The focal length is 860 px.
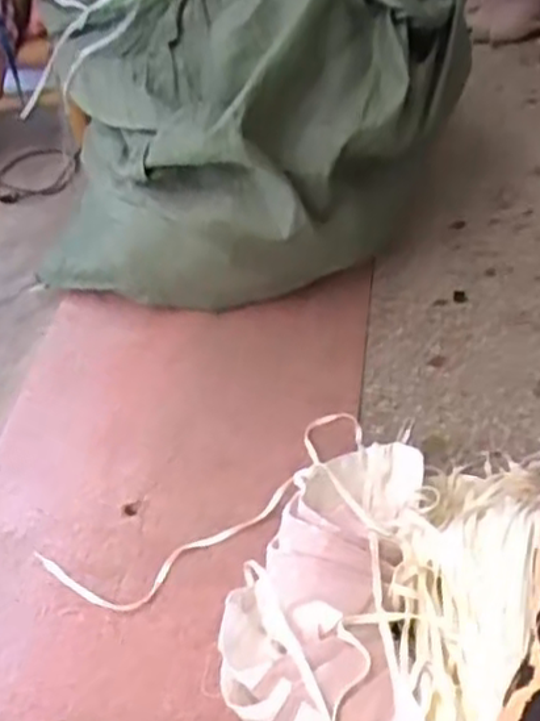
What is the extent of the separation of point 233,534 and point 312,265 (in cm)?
41.9

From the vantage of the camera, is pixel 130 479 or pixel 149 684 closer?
pixel 149 684

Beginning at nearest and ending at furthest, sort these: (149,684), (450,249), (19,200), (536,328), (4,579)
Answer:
(149,684), (4,579), (536,328), (450,249), (19,200)

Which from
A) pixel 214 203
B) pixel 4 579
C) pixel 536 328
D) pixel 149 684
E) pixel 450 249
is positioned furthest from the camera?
pixel 450 249

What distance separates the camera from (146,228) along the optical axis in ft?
4.148

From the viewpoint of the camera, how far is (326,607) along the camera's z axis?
84.1cm

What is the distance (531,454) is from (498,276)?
1.250 ft

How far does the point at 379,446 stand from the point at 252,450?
0.627 ft

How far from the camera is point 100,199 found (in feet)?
4.369

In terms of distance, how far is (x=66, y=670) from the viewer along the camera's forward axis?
0.969 metres

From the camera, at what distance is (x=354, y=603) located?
845 millimetres

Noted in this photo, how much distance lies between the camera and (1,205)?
1.718 m

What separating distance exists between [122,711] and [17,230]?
104.3 cm

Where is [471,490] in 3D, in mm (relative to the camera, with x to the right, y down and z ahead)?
(245, 158, 1035)

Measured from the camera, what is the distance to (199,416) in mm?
1240

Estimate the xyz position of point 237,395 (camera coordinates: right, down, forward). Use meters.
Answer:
(-0.048, 0.051, 1.259)

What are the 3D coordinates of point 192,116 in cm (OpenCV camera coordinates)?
(-9.6, -30.2, 109.1)

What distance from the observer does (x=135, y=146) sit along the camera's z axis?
44.62 inches

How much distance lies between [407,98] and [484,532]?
61.7 cm

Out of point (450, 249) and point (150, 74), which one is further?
point (450, 249)

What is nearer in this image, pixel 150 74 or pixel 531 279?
pixel 150 74

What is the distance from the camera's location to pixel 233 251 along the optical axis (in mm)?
1225

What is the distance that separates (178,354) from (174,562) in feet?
1.201
